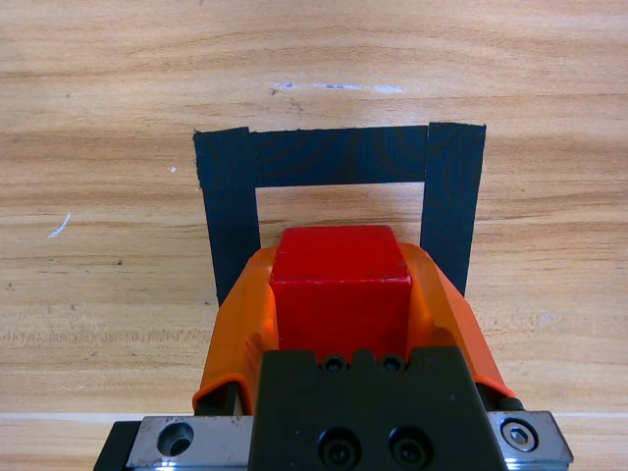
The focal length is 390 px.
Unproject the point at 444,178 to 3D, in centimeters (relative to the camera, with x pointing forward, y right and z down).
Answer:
(14.1, 4.8, -2.2)

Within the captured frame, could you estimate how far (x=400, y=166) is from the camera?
0.14 metres

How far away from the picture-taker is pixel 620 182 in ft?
0.46

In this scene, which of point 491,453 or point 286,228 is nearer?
point 491,453

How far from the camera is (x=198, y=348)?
0.17 meters

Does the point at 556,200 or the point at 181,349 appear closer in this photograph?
the point at 556,200

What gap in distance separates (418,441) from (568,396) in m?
0.15

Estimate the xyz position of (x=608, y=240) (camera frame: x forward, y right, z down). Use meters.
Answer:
(0.147, 0.114, 0.001)

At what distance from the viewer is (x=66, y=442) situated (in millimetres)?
194

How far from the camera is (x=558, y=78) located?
127mm

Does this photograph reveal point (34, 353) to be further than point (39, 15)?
Yes

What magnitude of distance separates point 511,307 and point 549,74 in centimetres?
8.9

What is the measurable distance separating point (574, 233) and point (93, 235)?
0.19m

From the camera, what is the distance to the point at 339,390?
72 mm

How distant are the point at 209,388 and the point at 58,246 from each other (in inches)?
4.32

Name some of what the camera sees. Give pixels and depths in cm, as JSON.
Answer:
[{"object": "taped rectangle", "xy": [340, 158], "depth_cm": 13.9}, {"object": "red cube", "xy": [341, 284], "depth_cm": 10.9}]

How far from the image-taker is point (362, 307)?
113 mm

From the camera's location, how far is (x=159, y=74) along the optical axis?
0.13 metres
